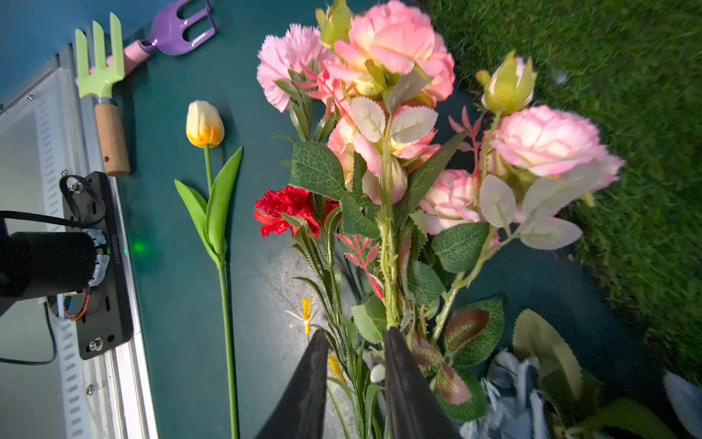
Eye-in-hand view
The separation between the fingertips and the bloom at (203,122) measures 25.1 centimeters.
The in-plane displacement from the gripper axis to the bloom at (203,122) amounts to 15.1 centimeters to the left and 5.0 centimeters up.
